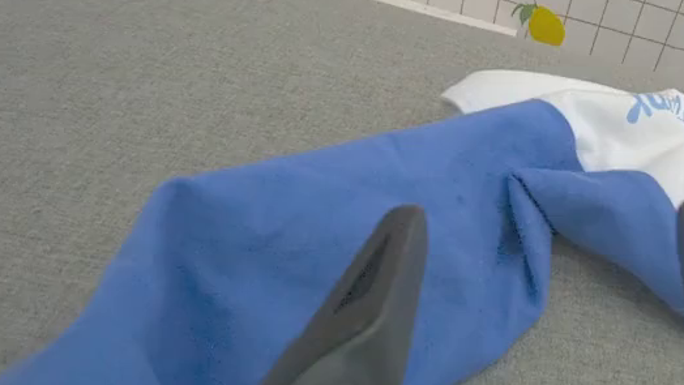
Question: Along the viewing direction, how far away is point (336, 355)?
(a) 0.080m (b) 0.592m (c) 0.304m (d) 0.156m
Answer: (a)

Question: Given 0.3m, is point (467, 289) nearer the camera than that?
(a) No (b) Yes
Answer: (b)

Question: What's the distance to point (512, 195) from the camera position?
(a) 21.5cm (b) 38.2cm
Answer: (a)

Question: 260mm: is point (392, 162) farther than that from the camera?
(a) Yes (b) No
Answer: (b)

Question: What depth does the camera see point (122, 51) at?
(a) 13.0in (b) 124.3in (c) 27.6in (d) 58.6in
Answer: (a)

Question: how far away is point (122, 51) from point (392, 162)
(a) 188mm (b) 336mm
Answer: (a)

